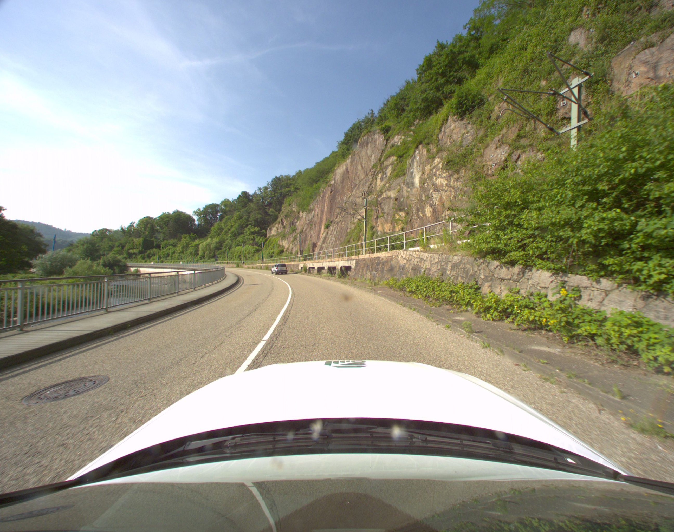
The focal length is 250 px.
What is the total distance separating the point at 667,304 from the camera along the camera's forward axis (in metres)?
3.45

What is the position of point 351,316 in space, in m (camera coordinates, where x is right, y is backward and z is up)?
(0.29, -7.58, -1.54)

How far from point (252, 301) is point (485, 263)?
9795mm

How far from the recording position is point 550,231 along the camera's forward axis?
460cm

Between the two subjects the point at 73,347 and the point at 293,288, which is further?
the point at 293,288

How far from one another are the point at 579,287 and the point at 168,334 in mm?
8939

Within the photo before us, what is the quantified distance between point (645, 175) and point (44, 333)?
11.5 m

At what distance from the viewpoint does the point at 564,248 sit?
478 centimetres

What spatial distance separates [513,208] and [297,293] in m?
11.2

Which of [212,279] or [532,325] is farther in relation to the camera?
[212,279]

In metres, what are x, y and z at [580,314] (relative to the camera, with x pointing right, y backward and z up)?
(4.05, -4.28, -0.83)

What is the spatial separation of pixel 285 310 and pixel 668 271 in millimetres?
8748

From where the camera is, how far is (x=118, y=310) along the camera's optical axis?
8.75m

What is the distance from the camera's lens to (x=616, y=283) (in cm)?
406

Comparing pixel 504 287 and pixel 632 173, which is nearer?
pixel 632 173

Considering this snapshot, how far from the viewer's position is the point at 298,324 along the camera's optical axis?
6.80 meters

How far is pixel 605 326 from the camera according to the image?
3.65 meters

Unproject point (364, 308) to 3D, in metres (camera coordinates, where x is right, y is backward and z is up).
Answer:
(0.80, -8.79, -1.53)

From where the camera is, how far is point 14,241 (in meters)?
42.7

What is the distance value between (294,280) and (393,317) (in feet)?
61.6

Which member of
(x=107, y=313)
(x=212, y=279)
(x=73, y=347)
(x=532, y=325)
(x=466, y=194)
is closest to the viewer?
(x=532, y=325)

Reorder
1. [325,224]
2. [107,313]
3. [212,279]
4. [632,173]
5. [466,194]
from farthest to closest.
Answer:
[325,224] → [212,279] → [107,313] → [466,194] → [632,173]

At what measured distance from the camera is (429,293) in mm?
9687
